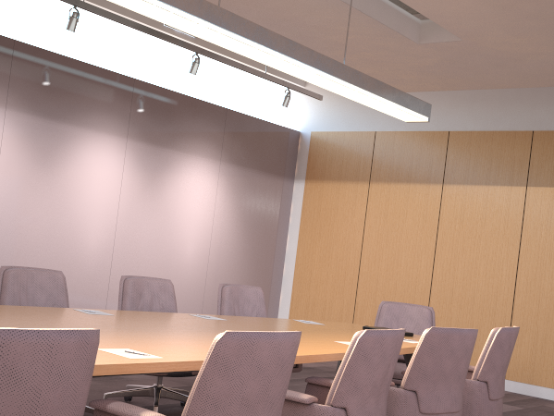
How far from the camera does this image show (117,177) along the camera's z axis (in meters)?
9.27

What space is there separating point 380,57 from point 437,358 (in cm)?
370

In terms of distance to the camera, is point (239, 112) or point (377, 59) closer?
point (377, 59)

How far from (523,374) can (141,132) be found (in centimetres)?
518

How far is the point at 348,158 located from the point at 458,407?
6890 millimetres

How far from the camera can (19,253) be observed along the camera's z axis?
834 centimetres

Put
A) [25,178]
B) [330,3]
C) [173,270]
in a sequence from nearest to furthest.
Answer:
[330,3] < [25,178] < [173,270]

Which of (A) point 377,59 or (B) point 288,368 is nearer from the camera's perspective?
(B) point 288,368

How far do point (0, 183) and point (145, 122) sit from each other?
6.56 feet

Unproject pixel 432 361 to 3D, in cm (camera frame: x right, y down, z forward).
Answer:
(83, 82, 435)

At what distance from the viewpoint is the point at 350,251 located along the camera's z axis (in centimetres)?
1098

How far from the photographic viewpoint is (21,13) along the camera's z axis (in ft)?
28.2

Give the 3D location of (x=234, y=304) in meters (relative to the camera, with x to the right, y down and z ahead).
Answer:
(-0.35, 0.79, 6.68)

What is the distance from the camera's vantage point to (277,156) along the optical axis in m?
11.4

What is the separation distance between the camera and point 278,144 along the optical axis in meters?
11.4

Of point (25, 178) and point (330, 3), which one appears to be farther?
point (25, 178)

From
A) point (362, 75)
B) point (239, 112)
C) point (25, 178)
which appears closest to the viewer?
point (362, 75)

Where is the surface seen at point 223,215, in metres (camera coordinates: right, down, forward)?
(-0.69, 0.10, 10.63)

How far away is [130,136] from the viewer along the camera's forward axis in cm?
938

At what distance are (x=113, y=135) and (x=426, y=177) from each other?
393 centimetres

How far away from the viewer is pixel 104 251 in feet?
30.1

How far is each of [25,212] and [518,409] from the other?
5.35 metres

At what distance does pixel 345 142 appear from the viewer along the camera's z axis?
11246 millimetres
